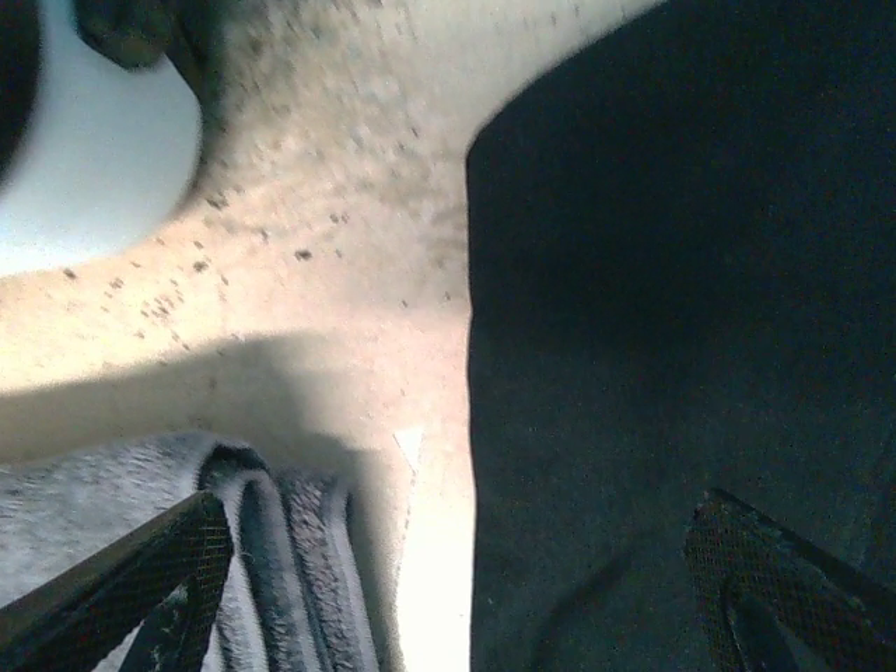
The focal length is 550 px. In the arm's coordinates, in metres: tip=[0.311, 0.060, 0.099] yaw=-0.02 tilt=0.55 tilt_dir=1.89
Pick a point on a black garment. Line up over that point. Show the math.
Black garment: pixel (672, 350)
Spot straight below the gripper: (509, 441)
Offset right in the picture ≈ 0.049 m
Offset up in the picture ≈ 0.029 m
Picture right, in the arm's axes = (cos(yaw), sin(yaw)) = (cos(-0.02), sin(-0.02)) = (1.000, -0.020)
Picture up, in the arm's axes = (-sin(yaw), cos(yaw)) = (0.020, 1.000)
Move = offset right × picture right + offset up × picture up = 0.049 × (1.000, -0.020) + 0.029 × (0.020, 1.000) = (0.050, 0.028) m
Target = tip + move = (0.311, 0.060) + (0.050, 0.028) = (0.361, 0.088) m
Length of the move = √(0.050² + 0.028²) = 0.057 m
Lined up before moving (within 0.02 m)? 0.057 ≥ 0.02, so no
